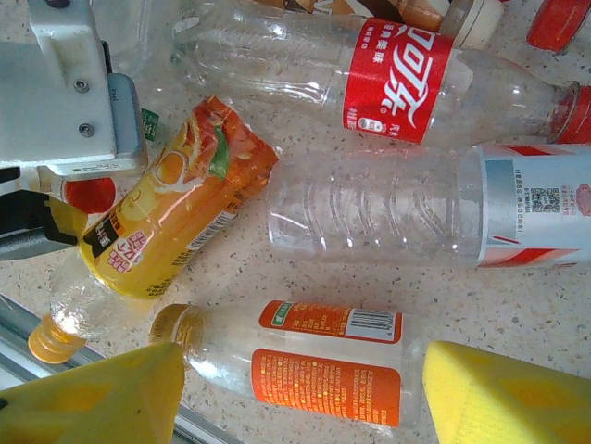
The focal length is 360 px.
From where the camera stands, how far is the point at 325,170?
188mm

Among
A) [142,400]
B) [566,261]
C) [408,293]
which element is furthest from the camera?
[408,293]

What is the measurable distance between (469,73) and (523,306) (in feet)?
0.456

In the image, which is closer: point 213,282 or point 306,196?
point 306,196

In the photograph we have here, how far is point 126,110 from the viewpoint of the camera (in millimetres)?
161

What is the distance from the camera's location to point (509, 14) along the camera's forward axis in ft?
0.741

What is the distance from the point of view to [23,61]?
0.482ft

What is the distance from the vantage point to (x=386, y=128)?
0.200m

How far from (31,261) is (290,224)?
0.781 feet

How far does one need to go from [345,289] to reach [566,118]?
153 mm

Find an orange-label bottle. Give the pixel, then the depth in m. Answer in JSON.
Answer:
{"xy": [324, 365], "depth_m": 0.178}

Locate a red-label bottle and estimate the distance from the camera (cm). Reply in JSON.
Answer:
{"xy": [397, 78], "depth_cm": 17.9}

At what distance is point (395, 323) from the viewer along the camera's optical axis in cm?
18.4

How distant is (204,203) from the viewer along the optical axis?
20.5cm

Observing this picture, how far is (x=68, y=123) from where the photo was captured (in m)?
0.149

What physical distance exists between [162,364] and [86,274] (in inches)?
6.28

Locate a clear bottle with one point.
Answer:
[388,212]

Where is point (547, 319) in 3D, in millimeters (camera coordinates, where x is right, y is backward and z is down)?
(150, -212, 58)

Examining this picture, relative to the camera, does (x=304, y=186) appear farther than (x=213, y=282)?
No

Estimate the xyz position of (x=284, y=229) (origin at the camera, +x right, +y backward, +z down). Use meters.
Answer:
(-0.005, -0.189, 0.004)
